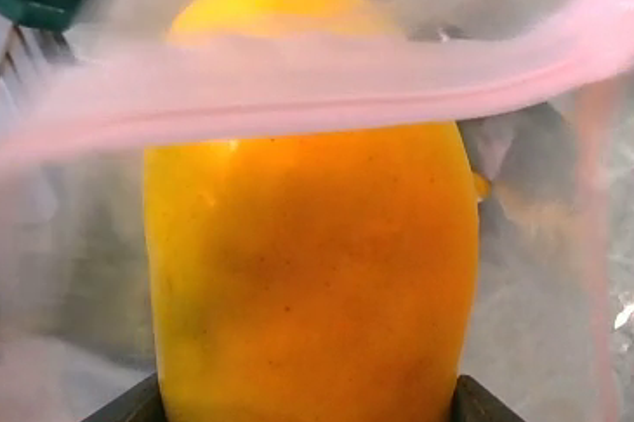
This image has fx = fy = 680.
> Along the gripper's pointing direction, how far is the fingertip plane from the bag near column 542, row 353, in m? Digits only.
0.075
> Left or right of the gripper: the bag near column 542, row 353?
right
